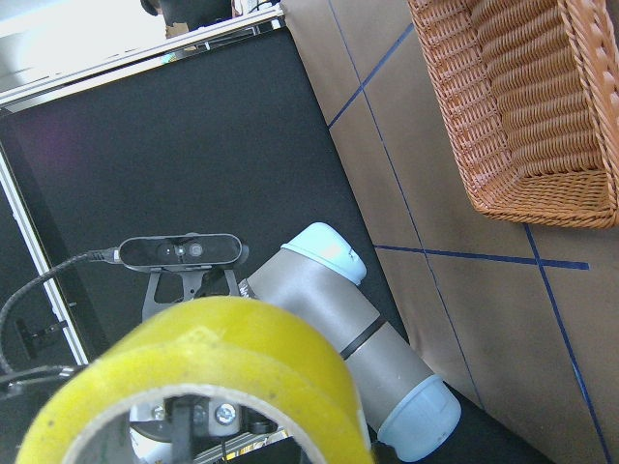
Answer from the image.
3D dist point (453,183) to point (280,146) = 729 millimetres.
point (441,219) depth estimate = 872 millimetres.
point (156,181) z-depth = 1340 millimetres.
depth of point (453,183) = 771 millimetres.
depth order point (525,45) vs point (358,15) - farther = Point (358,15).
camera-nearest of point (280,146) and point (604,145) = Point (604,145).
